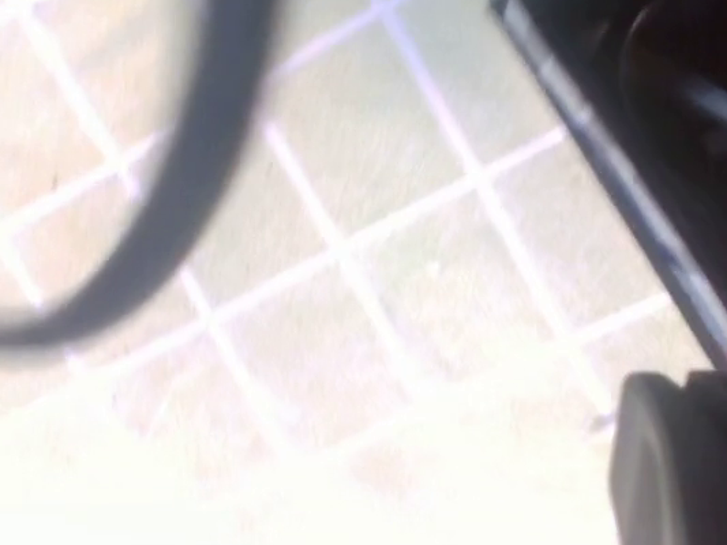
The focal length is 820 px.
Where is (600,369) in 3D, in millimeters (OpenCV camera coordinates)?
(59, 24, 205)

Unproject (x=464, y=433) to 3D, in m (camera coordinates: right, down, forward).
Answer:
(0.026, 0.042, 0.212)

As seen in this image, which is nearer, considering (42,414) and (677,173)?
(677,173)

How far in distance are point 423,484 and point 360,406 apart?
0.026m

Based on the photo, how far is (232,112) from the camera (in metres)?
0.208

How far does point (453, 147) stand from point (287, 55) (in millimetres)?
47

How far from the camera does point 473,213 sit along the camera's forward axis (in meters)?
0.203

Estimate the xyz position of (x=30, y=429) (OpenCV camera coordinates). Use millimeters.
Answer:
(-92, 43, 227)

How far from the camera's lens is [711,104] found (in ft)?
0.584

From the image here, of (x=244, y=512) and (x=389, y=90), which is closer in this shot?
(x=389, y=90)

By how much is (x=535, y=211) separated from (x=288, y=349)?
0.072m

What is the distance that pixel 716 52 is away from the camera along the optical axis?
17.7 cm

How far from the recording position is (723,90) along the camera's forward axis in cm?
17.7

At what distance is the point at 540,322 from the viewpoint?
0.205 metres

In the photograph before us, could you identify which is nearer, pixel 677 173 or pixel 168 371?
pixel 677 173

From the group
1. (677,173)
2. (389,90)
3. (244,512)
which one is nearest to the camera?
(677,173)

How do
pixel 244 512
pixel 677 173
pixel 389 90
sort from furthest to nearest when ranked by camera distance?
pixel 244 512
pixel 389 90
pixel 677 173

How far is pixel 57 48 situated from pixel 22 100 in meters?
0.017

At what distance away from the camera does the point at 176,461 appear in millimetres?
223

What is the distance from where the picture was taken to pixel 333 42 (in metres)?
0.202

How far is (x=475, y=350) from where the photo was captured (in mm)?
208

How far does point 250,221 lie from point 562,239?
3.10 inches

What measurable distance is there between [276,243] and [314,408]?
0.147ft
